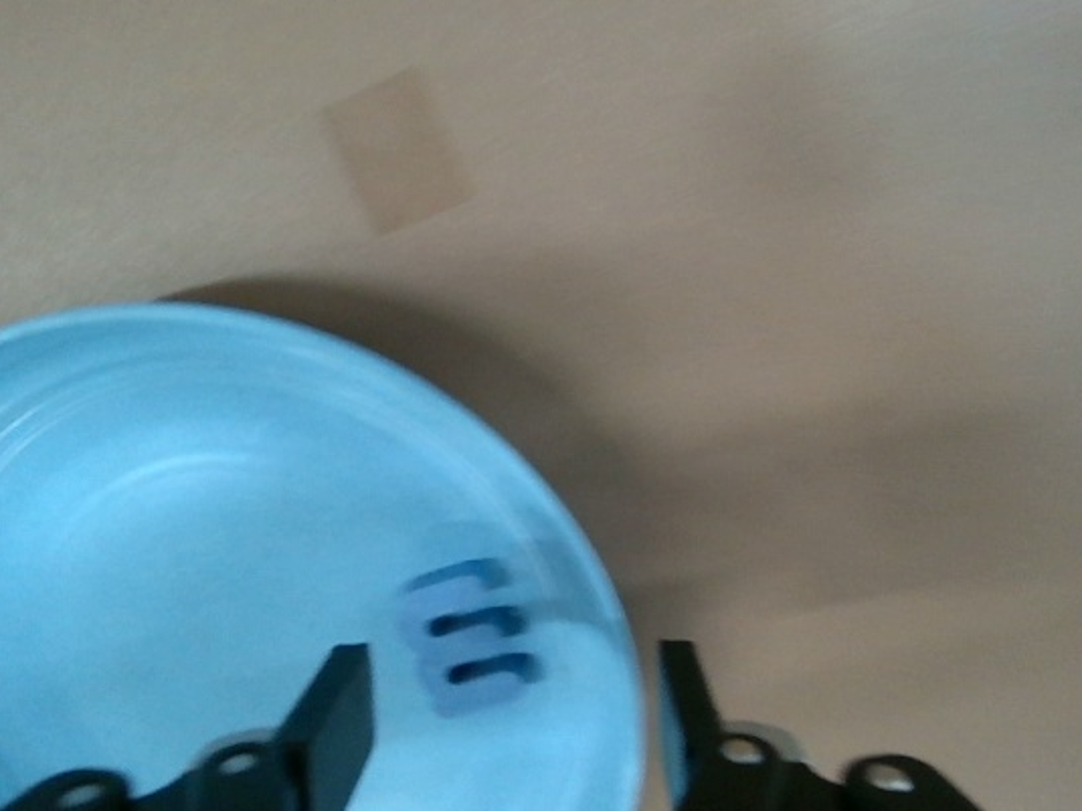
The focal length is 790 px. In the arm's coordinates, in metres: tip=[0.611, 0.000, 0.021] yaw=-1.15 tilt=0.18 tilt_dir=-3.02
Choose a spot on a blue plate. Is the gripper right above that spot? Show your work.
Blue plate: pixel (134, 557)
Spot straight below the gripper: (527, 613)
Offset right in the picture ≈ -0.097 m
Offset up in the picture ≈ 0.014 m
Picture right, in the arm's axes = (cos(yaw), sin(yaw)) = (cos(-1.15), sin(-1.15)) = (0.408, -0.913)
Picture up, in the arm's axes = (-sin(yaw), cos(yaw)) = (0.913, 0.408)
Move = offset right × picture right + offset up × picture up = -0.097 × (0.408, -0.913) + 0.014 × (0.913, 0.408) = (-0.027, 0.094) m
Goal = tip + move = (0.611, 0.000) + (-0.027, 0.094) = (0.584, 0.094) m
Length of the move = √((-0.027)² + 0.094²) = 0.098 m
Lined up (within 0.02 m)? 0.098 ≥ 0.02, so no
